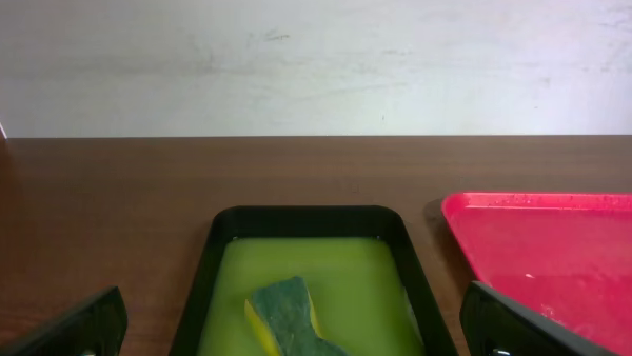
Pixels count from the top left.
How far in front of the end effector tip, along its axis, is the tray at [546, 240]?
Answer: 231 millimeters
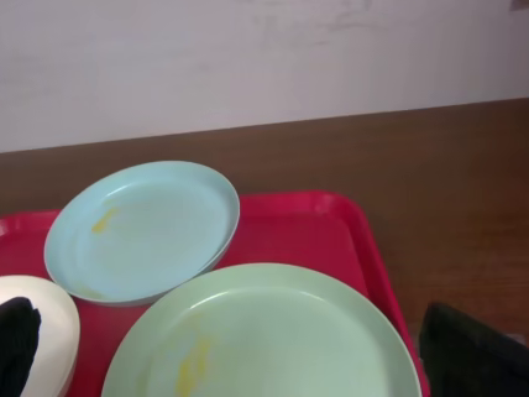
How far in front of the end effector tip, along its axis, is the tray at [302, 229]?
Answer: 258 millimeters
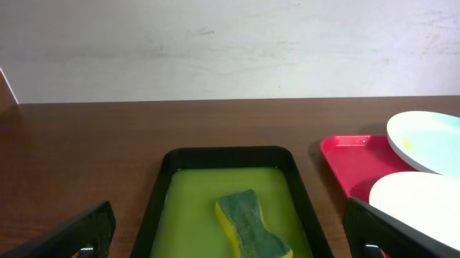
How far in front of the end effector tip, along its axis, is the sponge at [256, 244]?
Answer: 90 millimeters
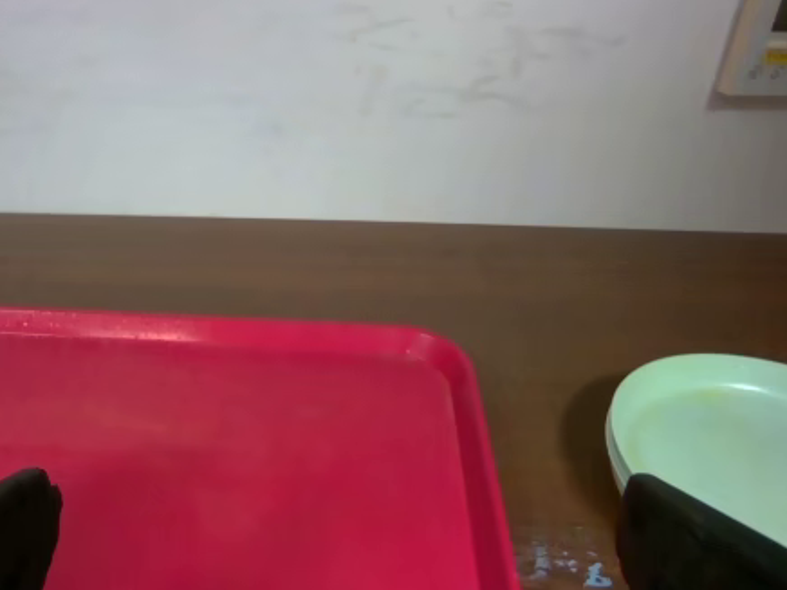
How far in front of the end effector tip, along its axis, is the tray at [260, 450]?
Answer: 192 millimeters
